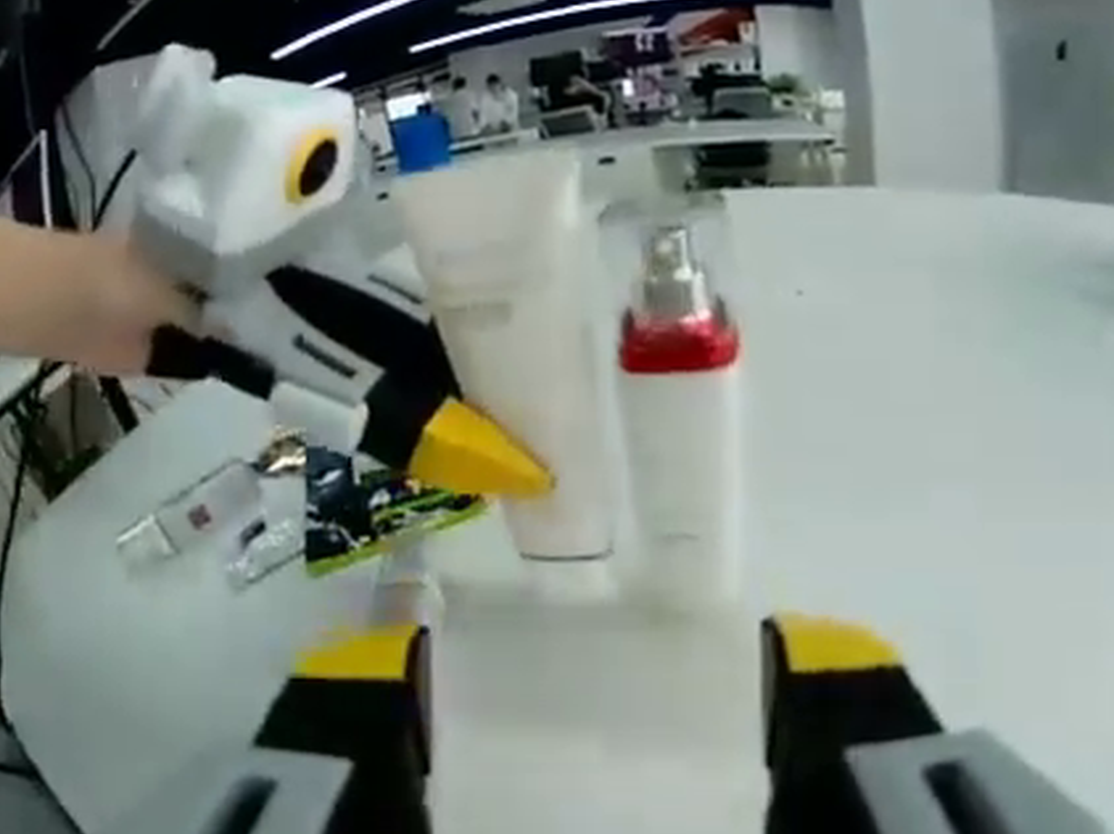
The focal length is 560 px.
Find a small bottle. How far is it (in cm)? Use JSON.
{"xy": [682, 344], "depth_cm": 16.2}
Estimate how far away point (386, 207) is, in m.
2.566
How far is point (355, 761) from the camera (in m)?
0.059
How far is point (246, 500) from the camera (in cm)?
32.8
